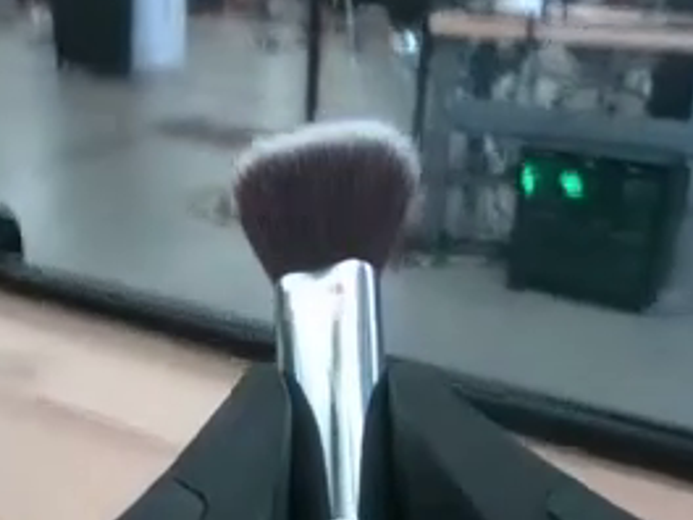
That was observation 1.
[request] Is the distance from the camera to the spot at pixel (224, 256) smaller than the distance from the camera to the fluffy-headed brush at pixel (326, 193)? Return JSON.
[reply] {"result": false}
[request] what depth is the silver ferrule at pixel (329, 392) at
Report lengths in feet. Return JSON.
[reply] {"result_ft": 0.3}
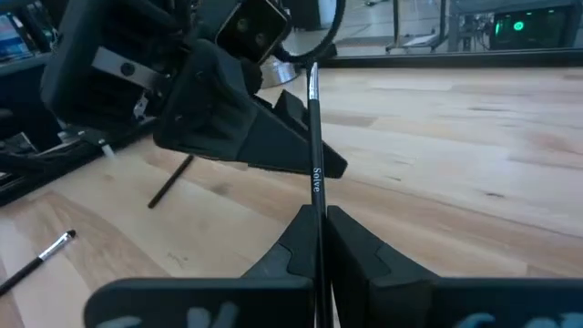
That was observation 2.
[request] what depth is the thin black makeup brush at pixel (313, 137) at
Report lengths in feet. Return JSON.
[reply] {"result_ft": 0.4}
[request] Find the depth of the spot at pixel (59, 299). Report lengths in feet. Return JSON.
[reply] {"result_ft": 0.8}
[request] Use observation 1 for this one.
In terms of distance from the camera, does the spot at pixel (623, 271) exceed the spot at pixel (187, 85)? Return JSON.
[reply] {"result": false}
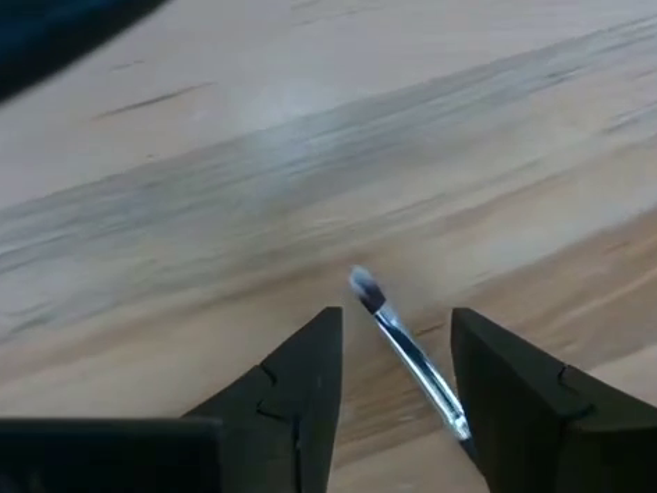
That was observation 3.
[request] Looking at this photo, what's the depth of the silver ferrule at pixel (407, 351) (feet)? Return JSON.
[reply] {"result_ft": 0.4}
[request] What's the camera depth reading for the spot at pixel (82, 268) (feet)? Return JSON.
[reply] {"result_ft": 0.4}
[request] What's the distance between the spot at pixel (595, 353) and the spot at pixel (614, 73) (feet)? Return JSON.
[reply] {"result_ft": 0.3}
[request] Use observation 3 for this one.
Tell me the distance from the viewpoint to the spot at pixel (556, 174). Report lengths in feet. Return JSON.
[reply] {"result_ft": 0.4}
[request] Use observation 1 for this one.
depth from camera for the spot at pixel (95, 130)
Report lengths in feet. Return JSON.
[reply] {"result_ft": 15.0}
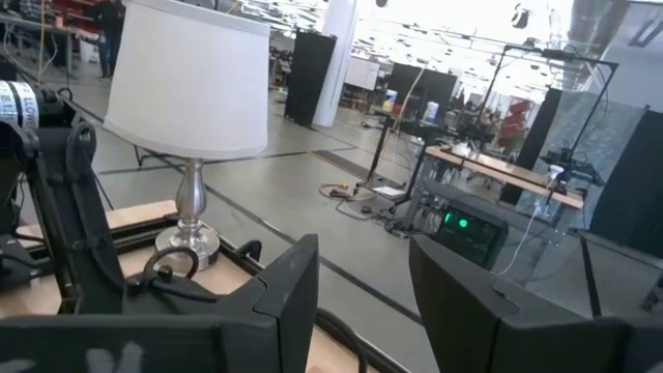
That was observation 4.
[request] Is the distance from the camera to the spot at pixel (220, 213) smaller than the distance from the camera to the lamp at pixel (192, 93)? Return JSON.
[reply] {"result": false}
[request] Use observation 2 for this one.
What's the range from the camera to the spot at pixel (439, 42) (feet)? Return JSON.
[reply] {"result_ft": 10.0}
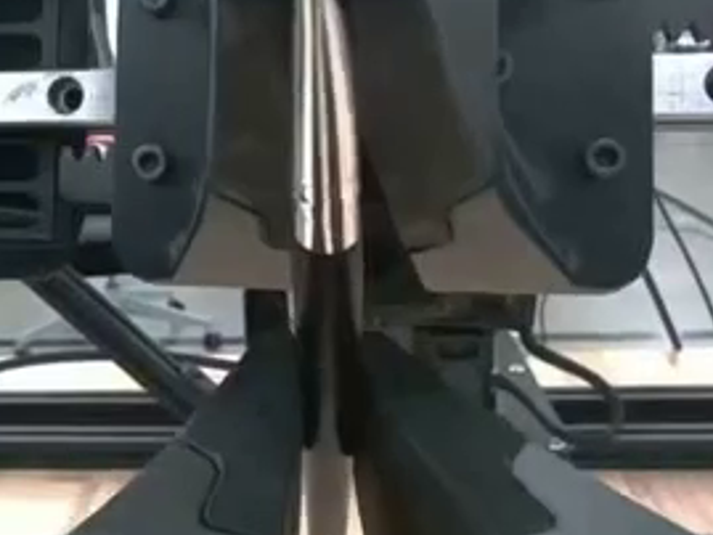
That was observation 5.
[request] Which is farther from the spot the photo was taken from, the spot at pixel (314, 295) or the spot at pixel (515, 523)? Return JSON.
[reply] {"result": "spot at pixel (314, 295)"}
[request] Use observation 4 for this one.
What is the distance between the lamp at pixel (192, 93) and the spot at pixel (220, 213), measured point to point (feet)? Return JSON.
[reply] {"result_ft": 7.6}
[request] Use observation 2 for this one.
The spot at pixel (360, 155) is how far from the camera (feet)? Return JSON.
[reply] {"result_ft": 1.0}
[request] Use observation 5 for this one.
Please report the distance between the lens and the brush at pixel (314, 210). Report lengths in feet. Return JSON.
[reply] {"result_ft": 0.3}
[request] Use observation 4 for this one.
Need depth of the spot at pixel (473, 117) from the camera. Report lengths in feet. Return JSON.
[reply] {"result_ft": 10.8}
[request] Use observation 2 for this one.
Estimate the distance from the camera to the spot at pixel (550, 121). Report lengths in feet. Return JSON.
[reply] {"result_ft": 0.9}
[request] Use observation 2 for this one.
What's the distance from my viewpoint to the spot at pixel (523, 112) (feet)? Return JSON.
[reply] {"result_ft": 1.0}
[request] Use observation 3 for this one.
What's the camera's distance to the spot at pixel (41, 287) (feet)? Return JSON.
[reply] {"result_ft": 0.4}
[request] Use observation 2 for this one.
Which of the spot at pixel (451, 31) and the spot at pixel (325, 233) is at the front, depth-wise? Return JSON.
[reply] {"result": "spot at pixel (325, 233)"}
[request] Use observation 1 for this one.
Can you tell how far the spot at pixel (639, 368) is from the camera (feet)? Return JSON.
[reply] {"result_ft": 8.1}
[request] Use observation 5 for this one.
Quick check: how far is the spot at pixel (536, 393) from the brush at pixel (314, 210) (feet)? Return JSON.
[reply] {"result_ft": 1.5}
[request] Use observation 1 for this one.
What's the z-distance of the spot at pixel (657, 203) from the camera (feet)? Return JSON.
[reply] {"result_ft": 8.9}
